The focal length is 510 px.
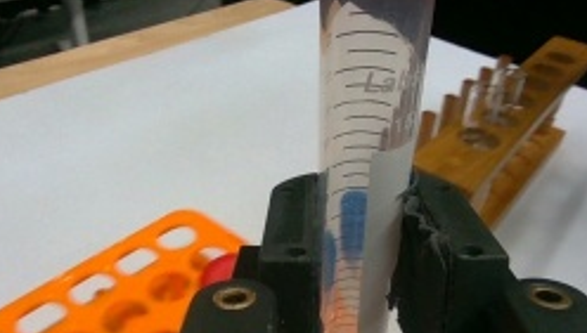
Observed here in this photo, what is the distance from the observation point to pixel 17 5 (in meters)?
2.06

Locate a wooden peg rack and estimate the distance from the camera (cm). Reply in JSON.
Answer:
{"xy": [507, 119], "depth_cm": 28.1}

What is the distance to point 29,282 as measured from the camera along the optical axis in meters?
0.27

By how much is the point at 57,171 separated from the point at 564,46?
0.38 meters

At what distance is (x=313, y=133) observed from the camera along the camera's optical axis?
1.377 ft

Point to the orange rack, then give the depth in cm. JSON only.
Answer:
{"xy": [105, 296], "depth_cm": 21.0}

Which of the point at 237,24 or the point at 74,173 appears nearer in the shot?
the point at 74,173

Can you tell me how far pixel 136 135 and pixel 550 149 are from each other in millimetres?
325

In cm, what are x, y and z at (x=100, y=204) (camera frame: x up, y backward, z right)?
(-2.5, -32.9, -12.2)

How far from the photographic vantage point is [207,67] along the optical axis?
19.89 inches

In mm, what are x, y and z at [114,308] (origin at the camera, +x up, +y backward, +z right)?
(-58, -206, -72)

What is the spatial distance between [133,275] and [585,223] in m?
0.30

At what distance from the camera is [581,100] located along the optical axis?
1.679 feet

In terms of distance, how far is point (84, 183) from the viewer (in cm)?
34.6

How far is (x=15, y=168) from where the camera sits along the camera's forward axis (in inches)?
13.87

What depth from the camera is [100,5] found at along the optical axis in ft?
7.58

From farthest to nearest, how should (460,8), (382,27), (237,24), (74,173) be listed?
1. (460,8)
2. (237,24)
3. (74,173)
4. (382,27)

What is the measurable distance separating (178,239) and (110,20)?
2.11 meters

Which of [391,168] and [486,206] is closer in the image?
[391,168]
